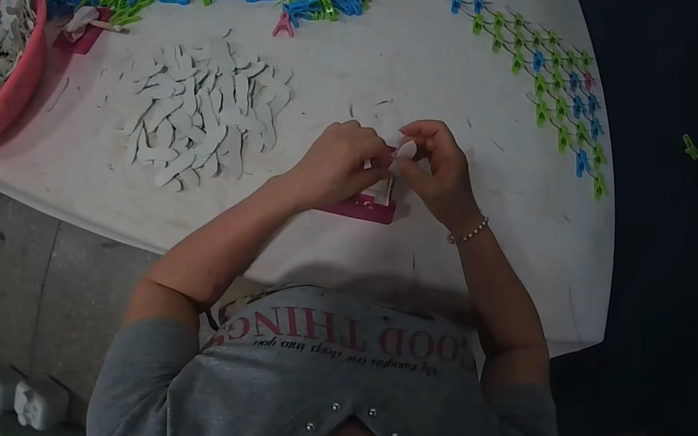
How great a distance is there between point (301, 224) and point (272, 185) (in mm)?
82

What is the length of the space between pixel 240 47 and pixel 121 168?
255mm

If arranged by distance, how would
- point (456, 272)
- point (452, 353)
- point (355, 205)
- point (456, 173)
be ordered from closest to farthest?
point (452, 353) < point (456, 173) < point (355, 205) < point (456, 272)

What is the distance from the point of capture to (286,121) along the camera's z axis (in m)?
0.456

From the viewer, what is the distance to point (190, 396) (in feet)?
0.638

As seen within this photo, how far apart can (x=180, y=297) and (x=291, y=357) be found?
0.518 ft

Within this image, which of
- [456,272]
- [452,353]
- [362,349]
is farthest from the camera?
[456,272]

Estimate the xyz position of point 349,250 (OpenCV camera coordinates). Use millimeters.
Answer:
(0, 41, 437)

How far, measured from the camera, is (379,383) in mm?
243

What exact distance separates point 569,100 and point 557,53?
11.0 centimetres

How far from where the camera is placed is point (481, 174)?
49.4cm

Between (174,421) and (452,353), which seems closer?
(174,421)

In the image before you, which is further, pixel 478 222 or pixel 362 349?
pixel 478 222

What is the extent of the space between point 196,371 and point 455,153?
1.025 ft

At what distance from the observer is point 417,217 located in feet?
1.532

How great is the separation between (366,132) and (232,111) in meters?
0.193

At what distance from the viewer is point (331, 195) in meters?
0.364

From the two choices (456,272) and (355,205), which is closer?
(355,205)

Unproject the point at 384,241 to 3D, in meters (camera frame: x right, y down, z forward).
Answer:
(0.047, 0.031, 0.451)

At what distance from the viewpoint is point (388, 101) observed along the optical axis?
1.606ft

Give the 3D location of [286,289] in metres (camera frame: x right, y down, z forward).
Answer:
(-0.055, 0.064, 0.300)

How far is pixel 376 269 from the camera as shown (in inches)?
17.36

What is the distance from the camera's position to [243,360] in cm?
23.2
